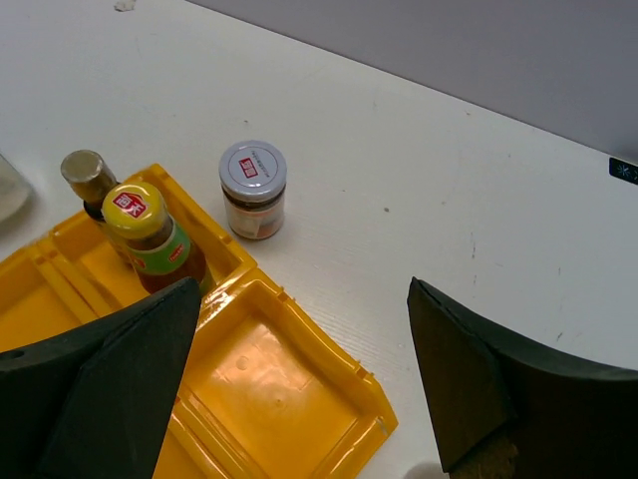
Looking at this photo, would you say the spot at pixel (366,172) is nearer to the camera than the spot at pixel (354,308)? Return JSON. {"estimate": false}
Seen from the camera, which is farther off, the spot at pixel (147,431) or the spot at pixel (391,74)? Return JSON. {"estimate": "spot at pixel (391,74)"}
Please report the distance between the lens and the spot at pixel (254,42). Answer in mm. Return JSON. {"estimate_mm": 550}
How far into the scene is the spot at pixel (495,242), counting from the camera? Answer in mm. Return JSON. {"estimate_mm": 463}
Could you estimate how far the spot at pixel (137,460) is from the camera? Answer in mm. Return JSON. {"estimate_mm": 101}
